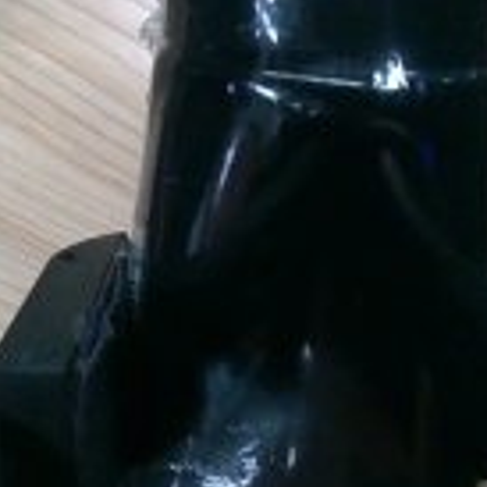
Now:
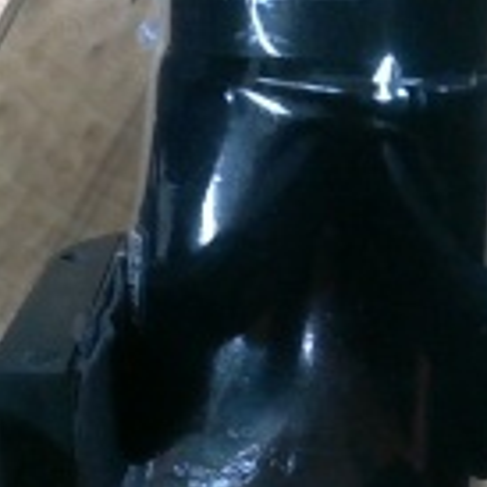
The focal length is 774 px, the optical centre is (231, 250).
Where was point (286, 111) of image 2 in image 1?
moved
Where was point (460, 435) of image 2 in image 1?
on the gripper
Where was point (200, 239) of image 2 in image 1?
moved
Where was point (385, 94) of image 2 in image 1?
moved
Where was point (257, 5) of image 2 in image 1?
moved
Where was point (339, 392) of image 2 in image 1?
moved
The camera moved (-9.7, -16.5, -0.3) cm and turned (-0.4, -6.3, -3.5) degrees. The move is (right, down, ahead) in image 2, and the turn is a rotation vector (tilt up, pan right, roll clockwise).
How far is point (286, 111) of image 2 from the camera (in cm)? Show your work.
In image 1: it moved, so can't triangulate
Estimated depth ≈ 7.3 cm
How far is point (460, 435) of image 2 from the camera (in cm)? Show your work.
In image 1: it moves with the camera, so can't triangulate
Estimated depth ≈ 8.0 cm
